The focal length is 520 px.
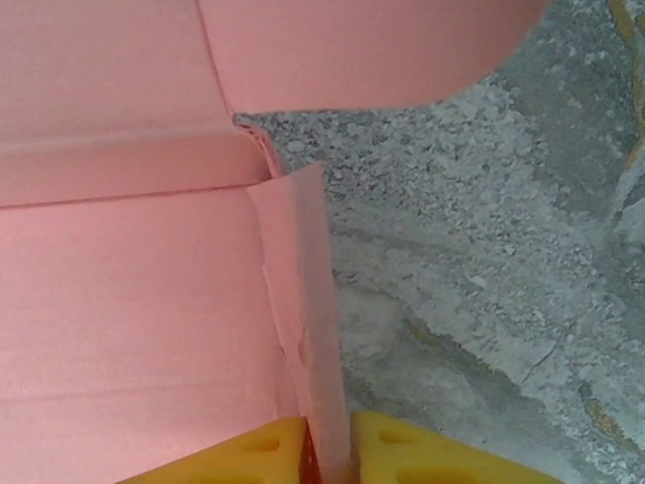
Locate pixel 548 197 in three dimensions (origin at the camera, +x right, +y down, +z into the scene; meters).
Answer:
(0.048, -0.009, 0.108)

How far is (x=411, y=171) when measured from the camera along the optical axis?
10.9 cm

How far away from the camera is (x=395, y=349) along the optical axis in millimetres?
112

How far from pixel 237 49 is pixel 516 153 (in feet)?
0.201

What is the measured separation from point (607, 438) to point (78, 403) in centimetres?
11.6

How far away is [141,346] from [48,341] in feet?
0.066

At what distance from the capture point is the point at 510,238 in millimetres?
109

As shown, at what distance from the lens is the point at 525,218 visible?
0.357 ft

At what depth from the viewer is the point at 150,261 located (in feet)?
0.352

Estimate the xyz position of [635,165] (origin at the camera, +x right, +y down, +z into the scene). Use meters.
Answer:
(0.066, -0.016, 0.107)

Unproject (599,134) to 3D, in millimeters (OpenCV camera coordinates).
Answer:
(58, -22, 107)

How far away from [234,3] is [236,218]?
0.043 m

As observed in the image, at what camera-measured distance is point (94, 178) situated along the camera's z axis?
105 mm

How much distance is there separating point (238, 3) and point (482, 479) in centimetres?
9.4

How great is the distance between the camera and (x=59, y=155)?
104mm

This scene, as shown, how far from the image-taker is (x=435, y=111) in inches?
4.22

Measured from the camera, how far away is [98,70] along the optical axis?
10.2 cm
